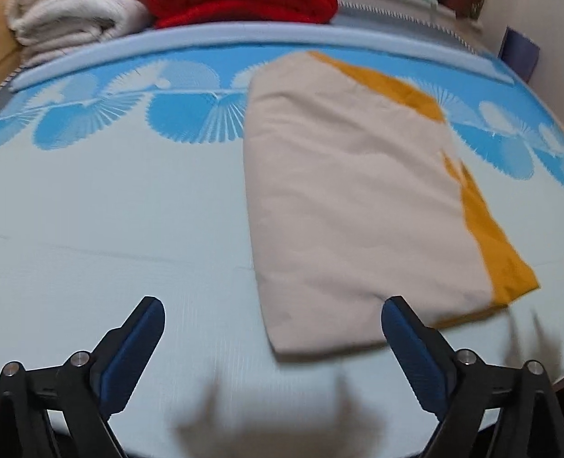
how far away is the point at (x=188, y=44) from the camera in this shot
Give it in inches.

approximately 22.9 inches

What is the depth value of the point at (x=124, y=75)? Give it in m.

approximately 0.502 metres

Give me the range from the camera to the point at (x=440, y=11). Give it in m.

approximately 0.929 metres

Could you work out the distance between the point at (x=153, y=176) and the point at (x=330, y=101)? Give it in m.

approximately 0.236 metres

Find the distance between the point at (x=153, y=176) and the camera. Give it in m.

approximately 0.331 metres

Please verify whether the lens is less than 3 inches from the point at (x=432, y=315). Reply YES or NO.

NO

